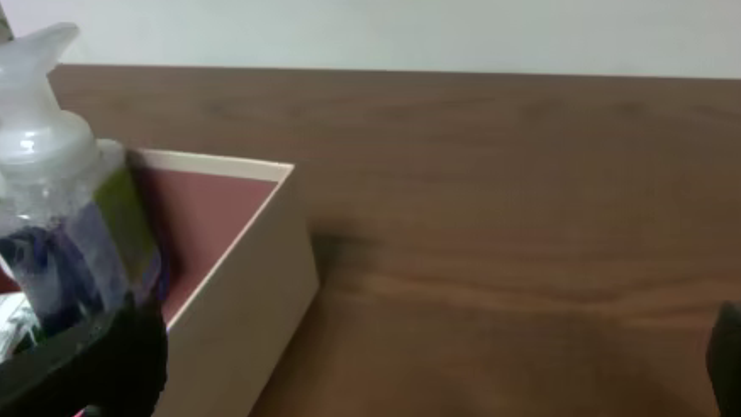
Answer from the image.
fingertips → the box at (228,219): 0.26 meters
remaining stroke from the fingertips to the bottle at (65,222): 0.14 meters
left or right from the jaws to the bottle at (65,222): Left
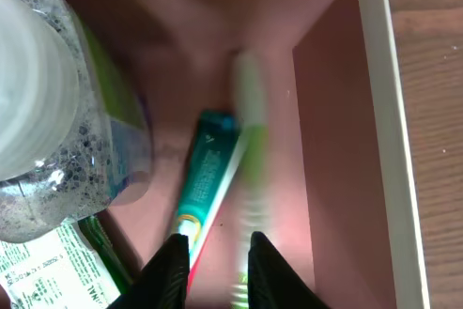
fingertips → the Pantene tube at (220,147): 0.08 meters
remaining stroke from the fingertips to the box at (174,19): 0.13 meters
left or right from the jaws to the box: Left
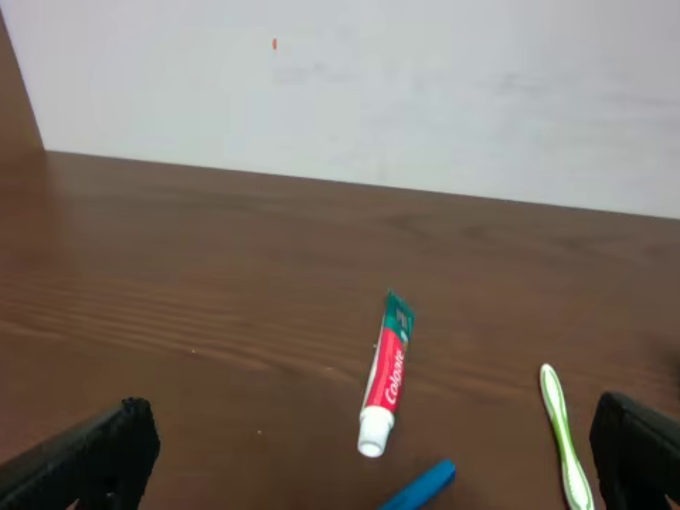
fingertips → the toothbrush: 0.26 meters
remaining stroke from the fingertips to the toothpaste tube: 0.17 meters
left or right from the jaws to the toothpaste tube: Right
